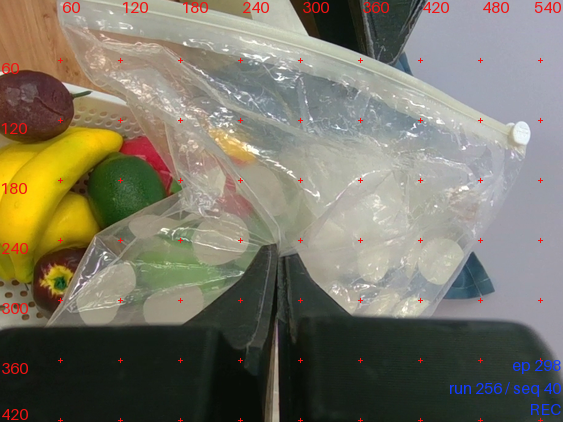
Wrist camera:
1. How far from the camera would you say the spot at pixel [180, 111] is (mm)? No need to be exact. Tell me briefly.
149 mm or so.
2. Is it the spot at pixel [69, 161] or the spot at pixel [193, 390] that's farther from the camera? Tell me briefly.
The spot at pixel [69, 161] is further.
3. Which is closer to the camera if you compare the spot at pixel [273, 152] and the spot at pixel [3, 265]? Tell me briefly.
The closer one is the spot at pixel [273, 152].
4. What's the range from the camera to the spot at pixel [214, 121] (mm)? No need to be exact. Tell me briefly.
I'd say 153 mm.
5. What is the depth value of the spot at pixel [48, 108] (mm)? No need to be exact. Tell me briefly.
Roughly 310 mm from the viewpoint.
